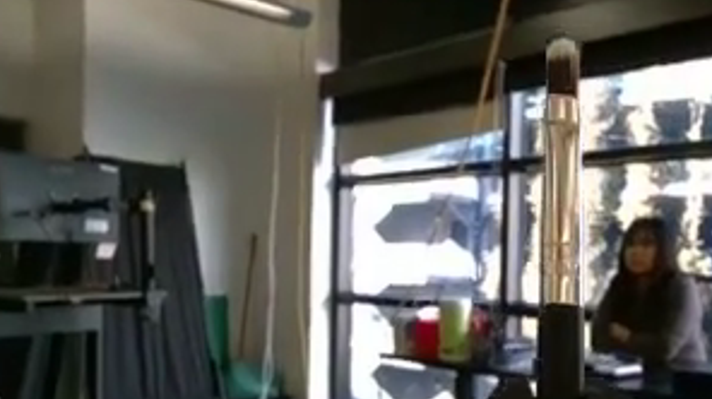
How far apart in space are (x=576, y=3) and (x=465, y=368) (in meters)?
2.283

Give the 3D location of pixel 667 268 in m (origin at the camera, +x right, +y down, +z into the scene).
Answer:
(1.102, 0.238, 2.626)

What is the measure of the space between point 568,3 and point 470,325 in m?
2.137

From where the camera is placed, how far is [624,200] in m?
3.804

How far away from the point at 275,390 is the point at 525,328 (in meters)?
1.794

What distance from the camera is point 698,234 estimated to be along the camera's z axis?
3.494 meters

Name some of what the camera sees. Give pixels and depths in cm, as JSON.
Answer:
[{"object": "thin dark paintbrush", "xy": [559, 251], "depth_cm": 10.2}]

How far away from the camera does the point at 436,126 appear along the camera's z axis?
4.725m

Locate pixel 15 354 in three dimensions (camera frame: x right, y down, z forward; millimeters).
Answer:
(-1492, 700, 3658)

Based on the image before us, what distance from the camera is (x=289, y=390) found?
5.044m

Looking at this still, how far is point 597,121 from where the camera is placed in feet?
12.945

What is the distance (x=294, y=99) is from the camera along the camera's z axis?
535.7 cm

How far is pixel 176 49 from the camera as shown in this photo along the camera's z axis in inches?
194.43

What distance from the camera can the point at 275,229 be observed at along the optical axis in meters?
5.217

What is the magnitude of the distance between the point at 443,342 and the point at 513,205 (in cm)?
184.1

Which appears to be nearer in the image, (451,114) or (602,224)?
(602,224)

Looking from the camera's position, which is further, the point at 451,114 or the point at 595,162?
the point at 451,114
